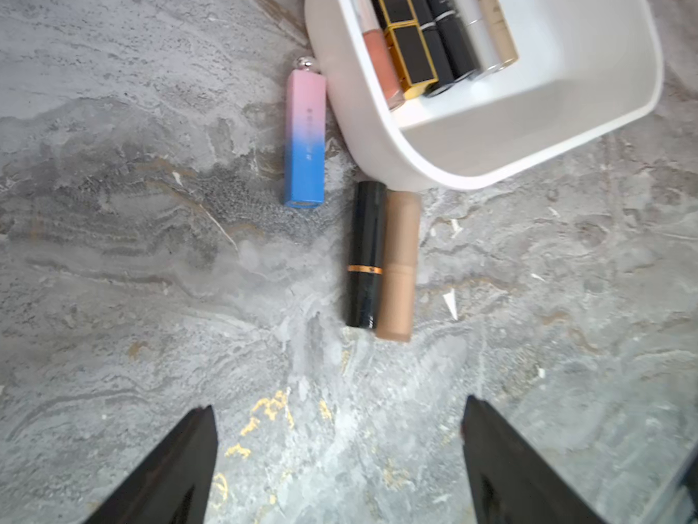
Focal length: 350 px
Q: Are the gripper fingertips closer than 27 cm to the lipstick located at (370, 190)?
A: Yep
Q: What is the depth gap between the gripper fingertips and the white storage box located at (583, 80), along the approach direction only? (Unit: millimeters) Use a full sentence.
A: In the pointing direction, the distance still to close between the jaws and the white storage box located at (583, 80) is 233 mm.
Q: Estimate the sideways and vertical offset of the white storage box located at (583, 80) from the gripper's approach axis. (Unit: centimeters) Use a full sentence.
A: The sideways and vertical offset from the gripper's axis to the white storage box located at (583, 80) is 19.6 cm right and 5.6 cm up.
